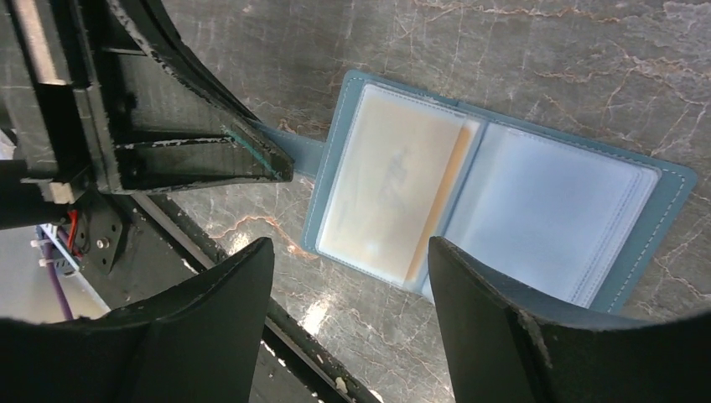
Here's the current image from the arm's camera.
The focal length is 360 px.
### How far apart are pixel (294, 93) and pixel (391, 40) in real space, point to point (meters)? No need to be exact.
0.07 meters

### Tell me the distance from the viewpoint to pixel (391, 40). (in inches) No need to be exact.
8 inches

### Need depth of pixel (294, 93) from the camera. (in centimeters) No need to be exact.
23 centimeters

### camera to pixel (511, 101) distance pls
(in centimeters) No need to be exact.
17 centimeters

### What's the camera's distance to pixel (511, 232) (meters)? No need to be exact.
0.17 meters

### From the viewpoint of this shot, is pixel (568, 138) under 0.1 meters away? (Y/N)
N

